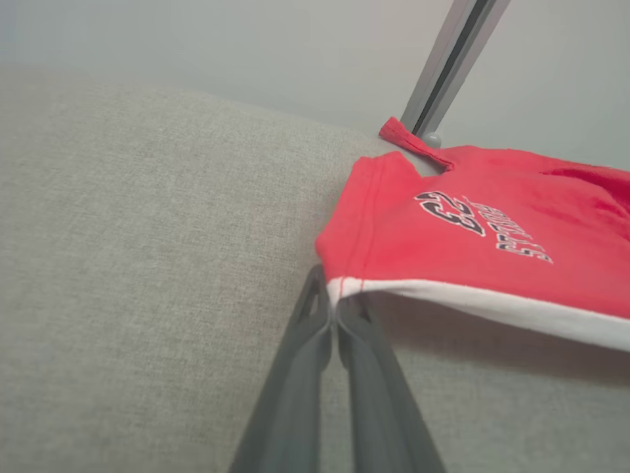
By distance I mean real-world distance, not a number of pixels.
Estimate the distance that separates the spot at pixel x=417, y=52 and the spot at pixel x=105, y=414. Tell me briefly. -> Looks like 0.536 meters.
Seen from the camera, which is farther off, the spot at pixel x=417, y=52 or the spot at pixel x=49, y=392? Tell me briefly. -> The spot at pixel x=417, y=52, I'd say.
What's the camera depth reading for the spot at pixel x=105, y=414? Tell me briefly. -> 0.109 meters from the camera.
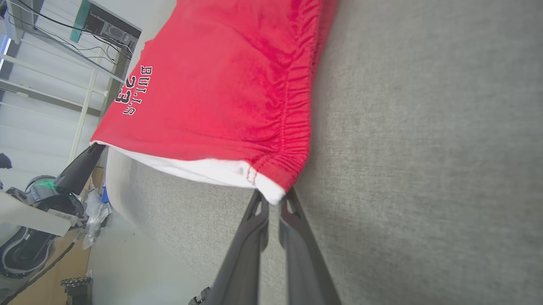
Estimate the distance that separates the garment seen at x=220, y=84 and the spot at pixel x=435, y=258. Tell me briefly. -> Looks like 0.148 meters.
Seen from the camera, which is farther off, the spot at pixel x=435, y=258 or the garment seen at x=220, y=84? Tell me briefly. -> The garment seen at x=220, y=84, I'd say.
What's the camera depth reading for the spot at pixel x=355, y=96? Tell me briefly. -> 0.103 meters from the camera.
